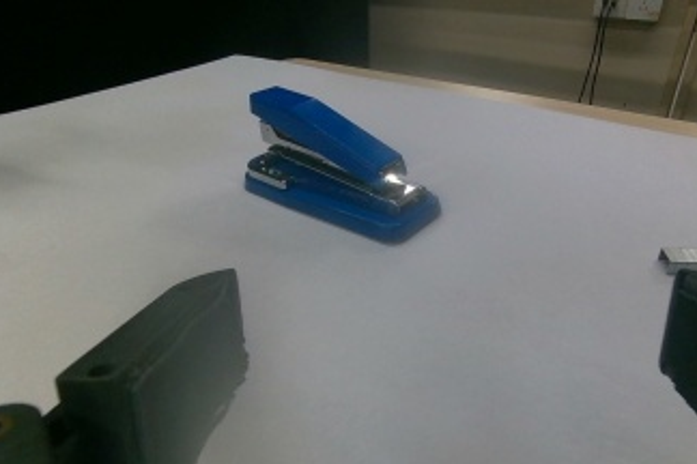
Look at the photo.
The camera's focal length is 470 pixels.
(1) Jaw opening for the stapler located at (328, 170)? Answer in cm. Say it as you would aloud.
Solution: Six centimetres
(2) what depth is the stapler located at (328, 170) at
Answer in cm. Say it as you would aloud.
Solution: Twenty-eight centimetres
